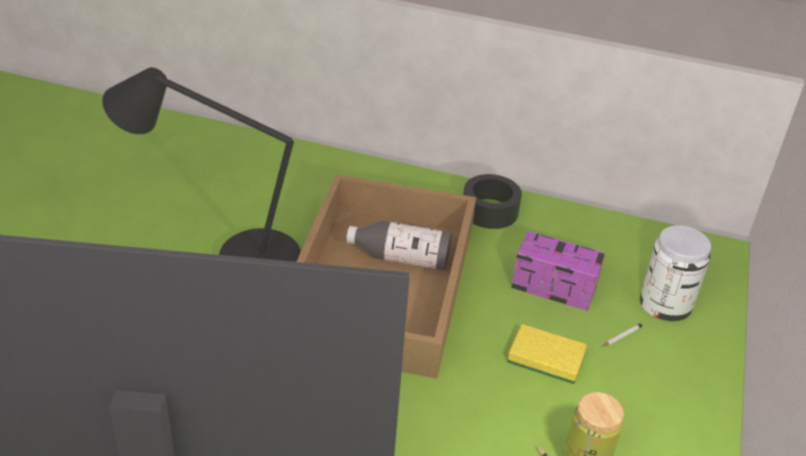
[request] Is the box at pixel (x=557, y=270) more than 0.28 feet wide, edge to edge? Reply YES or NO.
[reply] YES
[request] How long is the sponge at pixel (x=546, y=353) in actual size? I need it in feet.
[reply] 0.4
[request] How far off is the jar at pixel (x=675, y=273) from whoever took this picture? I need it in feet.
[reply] 5.0
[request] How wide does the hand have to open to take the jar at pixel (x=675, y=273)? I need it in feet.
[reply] 0.3
